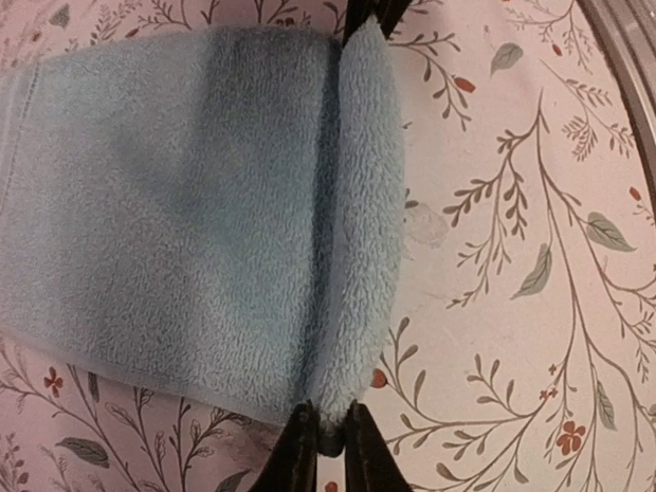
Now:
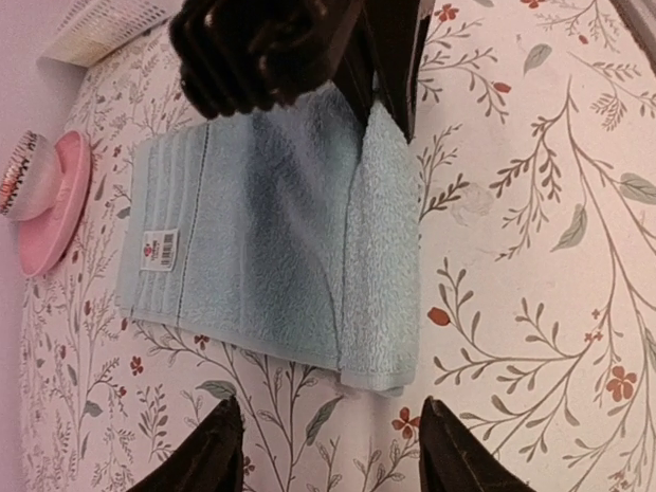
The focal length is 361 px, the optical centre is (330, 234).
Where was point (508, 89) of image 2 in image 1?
[471, 88]
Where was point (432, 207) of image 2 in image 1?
hidden
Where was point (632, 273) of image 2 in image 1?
[590, 324]
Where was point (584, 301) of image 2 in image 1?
[542, 355]
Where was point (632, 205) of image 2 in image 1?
[596, 250]
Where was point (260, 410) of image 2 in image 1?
[142, 479]
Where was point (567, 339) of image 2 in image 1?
[522, 398]
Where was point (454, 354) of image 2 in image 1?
[392, 422]
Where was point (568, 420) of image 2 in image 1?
[517, 479]
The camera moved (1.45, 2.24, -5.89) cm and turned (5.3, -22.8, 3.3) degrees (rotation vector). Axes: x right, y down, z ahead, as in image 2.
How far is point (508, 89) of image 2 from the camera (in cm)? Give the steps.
Same point in image 1: (471, 88)
Lens distortion: too large to triangulate
Depth: about 17.8 cm
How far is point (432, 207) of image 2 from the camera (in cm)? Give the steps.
Same point in image 1: hidden, so can't triangulate
Depth: about 18.0 cm
